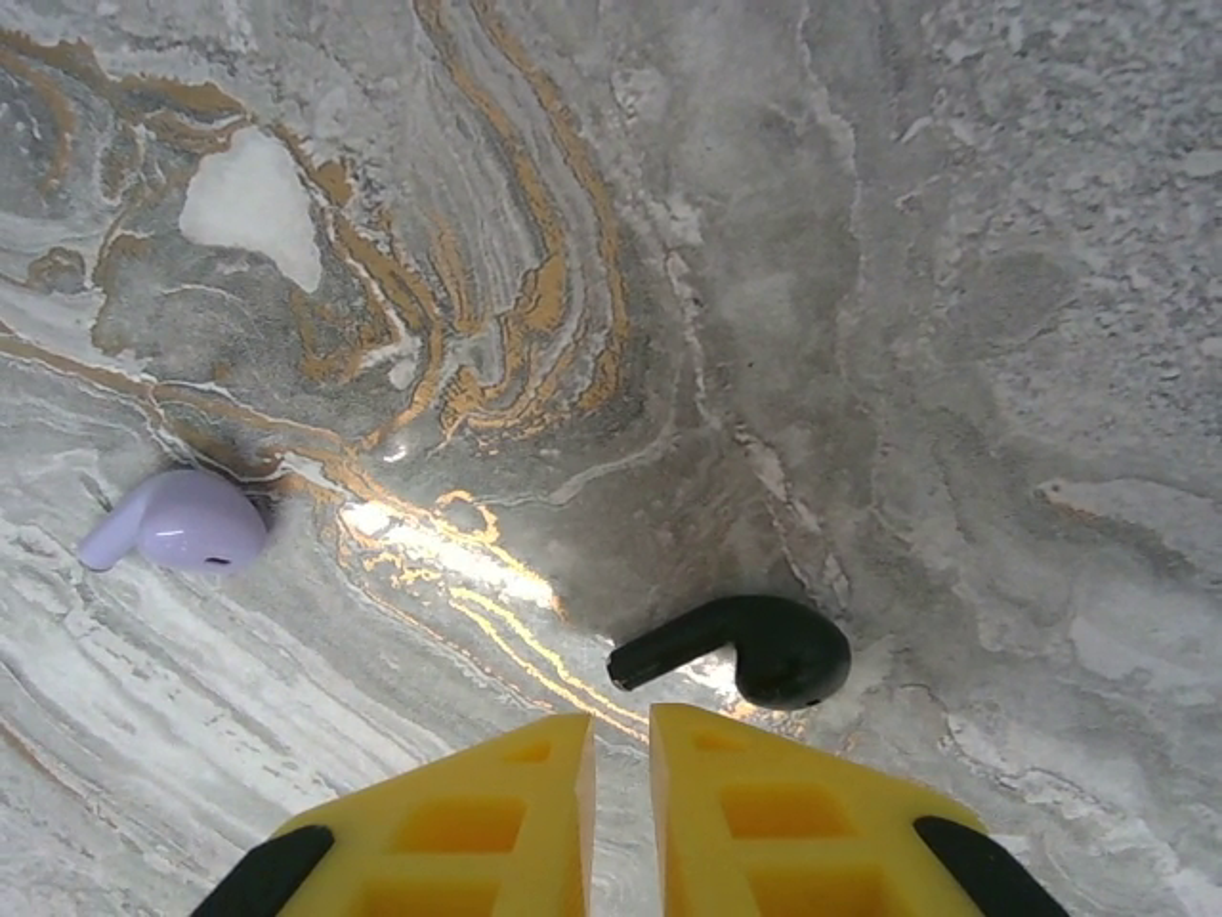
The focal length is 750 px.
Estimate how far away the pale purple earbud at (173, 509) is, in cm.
11.1
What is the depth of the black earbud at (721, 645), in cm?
10.4
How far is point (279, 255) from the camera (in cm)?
10.1
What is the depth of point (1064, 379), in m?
0.089
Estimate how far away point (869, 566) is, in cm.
10.0
